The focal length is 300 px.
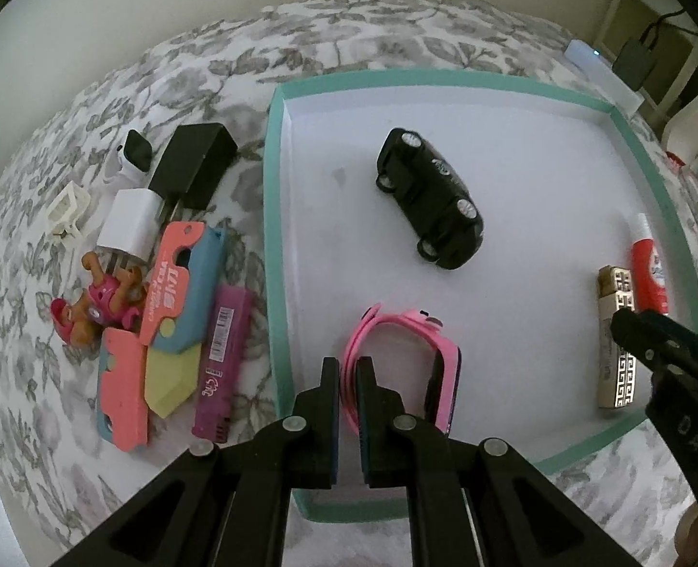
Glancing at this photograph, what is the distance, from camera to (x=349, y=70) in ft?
0.634

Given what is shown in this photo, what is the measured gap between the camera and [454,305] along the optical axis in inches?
5.35

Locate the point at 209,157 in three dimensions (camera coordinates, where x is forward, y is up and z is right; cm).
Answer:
(15.3, 7.7, -8.3)

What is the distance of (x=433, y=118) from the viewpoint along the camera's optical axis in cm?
17.0

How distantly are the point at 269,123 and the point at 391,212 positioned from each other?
0.084 metres

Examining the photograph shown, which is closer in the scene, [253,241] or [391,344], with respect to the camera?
[391,344]

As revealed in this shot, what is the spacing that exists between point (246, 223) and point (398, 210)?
8.5 centimetres

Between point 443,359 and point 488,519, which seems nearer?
point 488,519

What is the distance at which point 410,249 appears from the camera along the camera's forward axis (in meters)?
0.145

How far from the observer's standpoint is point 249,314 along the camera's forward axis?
0.144 metres

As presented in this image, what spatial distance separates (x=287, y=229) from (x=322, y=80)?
101 mm

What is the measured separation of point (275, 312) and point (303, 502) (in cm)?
7.9

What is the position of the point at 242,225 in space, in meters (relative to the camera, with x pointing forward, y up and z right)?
(0.161, 0.034, -0.061)

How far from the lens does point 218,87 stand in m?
0.205

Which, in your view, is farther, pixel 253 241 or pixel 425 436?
pixel 253 241

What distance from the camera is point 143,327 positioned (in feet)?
0.414

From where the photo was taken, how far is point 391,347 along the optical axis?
13.3 centimetres

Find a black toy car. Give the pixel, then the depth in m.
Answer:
[428,199], 0.130 m

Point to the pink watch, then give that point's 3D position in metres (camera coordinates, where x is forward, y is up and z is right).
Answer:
[406, 345], at (0.133, -0.028, 0.027)
